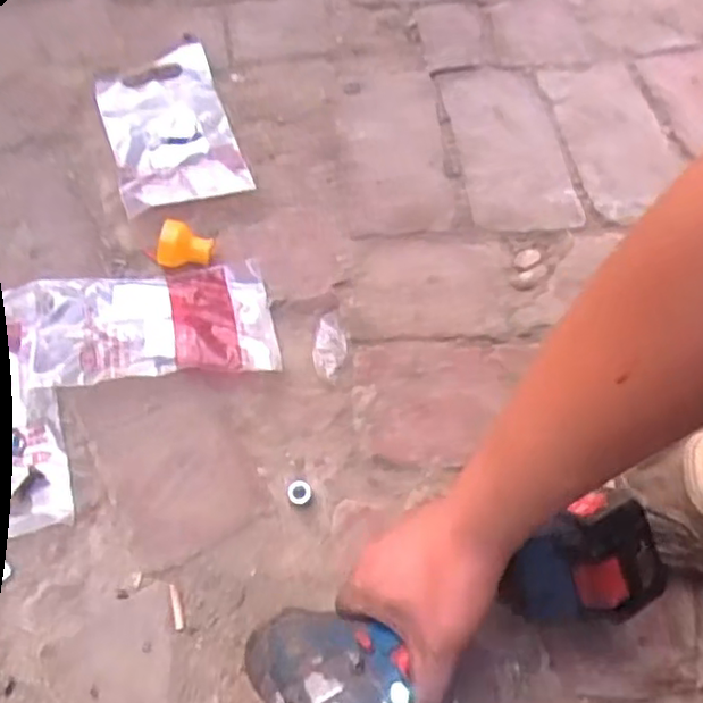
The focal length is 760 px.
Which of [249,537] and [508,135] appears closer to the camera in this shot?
[249,537]

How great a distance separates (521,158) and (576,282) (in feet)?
0.523

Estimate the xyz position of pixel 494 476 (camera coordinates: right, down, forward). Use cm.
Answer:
(7.6, 6.6, 40.4)

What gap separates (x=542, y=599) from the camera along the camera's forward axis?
478mm

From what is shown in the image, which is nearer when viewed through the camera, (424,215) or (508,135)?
(424,215)

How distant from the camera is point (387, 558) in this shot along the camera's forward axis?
0.458 meters

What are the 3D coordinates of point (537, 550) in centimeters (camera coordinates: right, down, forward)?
(11.6, 12.4, 47.7)

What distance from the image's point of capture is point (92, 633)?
0.534m

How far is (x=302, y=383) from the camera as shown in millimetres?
647

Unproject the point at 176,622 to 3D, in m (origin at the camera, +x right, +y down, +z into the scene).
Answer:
(-0.125, 0.193, 0.543)

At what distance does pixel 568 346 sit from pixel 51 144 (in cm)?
59.5

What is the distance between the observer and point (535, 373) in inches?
14.68

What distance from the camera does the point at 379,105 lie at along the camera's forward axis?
0.821 metres

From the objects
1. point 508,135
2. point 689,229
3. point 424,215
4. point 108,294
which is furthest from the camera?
point 508,135

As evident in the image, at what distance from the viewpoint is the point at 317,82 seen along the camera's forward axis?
83.0cm

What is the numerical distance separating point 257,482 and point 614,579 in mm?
275

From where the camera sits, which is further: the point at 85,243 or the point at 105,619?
the point at 85,243

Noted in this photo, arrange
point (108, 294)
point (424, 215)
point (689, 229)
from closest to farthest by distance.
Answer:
1. point (689, 229)
2. point (108, 294)
3. point (424, 215)

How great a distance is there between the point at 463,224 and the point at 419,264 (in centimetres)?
7.3

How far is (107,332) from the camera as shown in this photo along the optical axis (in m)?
0.629

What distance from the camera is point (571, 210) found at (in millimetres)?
750

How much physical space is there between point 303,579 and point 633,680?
24.2 centimetres

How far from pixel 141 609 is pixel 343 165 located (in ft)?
1.528
